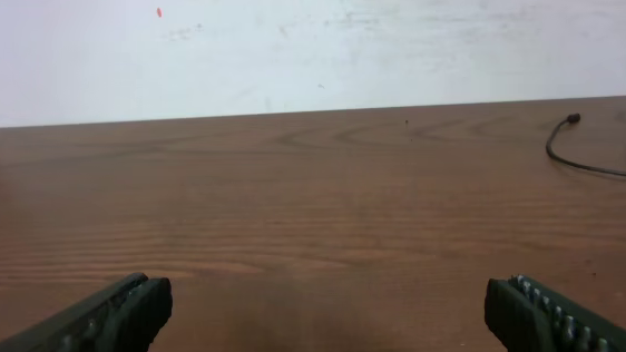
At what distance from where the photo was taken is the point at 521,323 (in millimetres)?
78

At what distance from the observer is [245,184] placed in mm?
445

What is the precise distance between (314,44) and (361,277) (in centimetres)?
38.9

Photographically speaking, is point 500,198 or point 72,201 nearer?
point 500,198

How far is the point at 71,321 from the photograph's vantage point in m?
0.072

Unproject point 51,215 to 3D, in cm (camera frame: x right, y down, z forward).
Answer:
(-29.2, 4.4, 41.8)

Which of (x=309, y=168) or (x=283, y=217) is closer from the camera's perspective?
(x=283, y=217)

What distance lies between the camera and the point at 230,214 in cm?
39.8

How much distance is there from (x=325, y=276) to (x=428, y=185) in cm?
17.8

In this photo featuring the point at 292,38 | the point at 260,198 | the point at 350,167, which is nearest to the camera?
the point at 260,198

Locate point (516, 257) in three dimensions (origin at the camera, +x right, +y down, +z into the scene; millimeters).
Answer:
(184, 74, 318)

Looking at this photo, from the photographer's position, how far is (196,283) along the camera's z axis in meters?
0.320

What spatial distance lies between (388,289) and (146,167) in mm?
361

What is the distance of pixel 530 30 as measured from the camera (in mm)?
560

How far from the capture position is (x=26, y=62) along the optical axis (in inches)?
22.33

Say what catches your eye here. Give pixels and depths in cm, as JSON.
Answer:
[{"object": "white wall", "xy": [305, 37], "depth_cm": 55.8}]

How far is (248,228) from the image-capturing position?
0.376 m

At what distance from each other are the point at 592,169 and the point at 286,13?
464 mm
